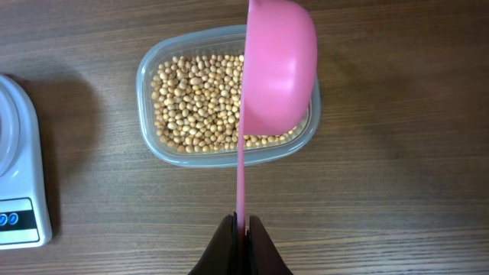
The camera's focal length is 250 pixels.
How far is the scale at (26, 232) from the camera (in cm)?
29.9
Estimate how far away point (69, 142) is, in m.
0.306
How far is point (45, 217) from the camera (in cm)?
29.3
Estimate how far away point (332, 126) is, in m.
0.278
